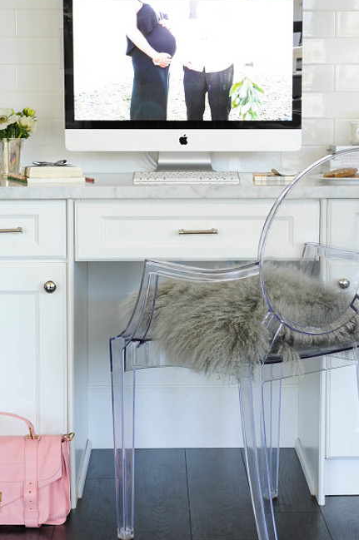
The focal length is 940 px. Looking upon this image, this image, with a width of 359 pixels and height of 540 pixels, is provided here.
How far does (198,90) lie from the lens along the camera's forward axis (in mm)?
2853

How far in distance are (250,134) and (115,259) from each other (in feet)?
2.17

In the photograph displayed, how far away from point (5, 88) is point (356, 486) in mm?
1605

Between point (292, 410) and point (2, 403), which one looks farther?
point (292, 410)

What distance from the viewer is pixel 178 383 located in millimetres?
3031

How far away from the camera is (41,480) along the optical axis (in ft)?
7.85

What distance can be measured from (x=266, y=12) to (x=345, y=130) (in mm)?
459

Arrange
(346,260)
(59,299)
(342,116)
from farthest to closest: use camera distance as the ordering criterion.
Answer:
(342,116)
(59,299)
(346,260)

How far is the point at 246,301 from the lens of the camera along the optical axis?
7.11 feet

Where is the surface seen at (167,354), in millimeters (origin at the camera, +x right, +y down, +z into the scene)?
(-27, 197, 2201)

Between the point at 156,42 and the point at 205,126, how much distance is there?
293 mm

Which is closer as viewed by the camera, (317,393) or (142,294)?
(142,294)

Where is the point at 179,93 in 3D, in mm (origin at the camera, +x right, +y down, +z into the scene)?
(0, -539, 2850)

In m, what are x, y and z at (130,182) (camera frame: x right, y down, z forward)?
(-0.14, -0.25, 2.64)

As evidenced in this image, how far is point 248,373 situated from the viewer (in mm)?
2107

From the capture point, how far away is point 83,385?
9.28 ft

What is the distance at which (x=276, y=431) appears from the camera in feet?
8.75

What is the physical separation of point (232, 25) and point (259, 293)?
1012mm

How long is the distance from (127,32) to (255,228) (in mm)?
768

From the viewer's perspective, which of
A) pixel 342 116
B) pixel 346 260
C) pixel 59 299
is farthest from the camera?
pixel 342 116

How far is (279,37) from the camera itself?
2832mm

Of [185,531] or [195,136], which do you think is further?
[195,136]

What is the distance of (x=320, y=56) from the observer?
9.67 feet
